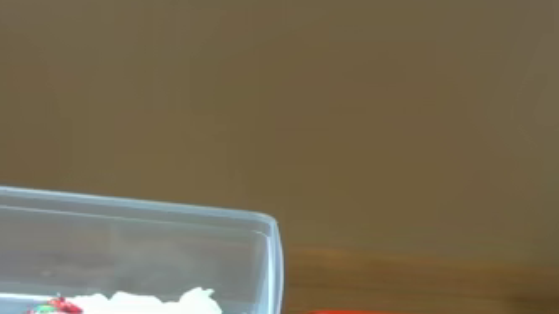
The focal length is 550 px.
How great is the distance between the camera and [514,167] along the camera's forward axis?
2.062 ft

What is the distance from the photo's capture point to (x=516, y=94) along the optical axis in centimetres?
60.4

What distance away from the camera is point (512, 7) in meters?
0.58

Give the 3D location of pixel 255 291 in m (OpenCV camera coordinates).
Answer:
(-0.020, 0.122, 0.491)

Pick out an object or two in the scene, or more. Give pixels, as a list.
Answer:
- clear tub (44,287)

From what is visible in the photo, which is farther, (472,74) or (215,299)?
(472,74)

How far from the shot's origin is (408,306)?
1.780ft

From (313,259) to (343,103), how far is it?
7.08 inches

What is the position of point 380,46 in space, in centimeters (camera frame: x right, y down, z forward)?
(10.9, -11.7, 58.7)

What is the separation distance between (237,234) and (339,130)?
0.20 m

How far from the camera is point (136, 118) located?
1.984 ft

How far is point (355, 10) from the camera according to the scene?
0.58m

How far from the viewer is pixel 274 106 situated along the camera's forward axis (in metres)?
0.60

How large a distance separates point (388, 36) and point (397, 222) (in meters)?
0.22

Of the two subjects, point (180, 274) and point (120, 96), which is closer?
point (180, 274)

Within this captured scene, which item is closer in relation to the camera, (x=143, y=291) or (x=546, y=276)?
(x=143, y=291)

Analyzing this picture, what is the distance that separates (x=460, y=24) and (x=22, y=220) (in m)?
0.46

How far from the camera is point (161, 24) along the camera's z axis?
578mm
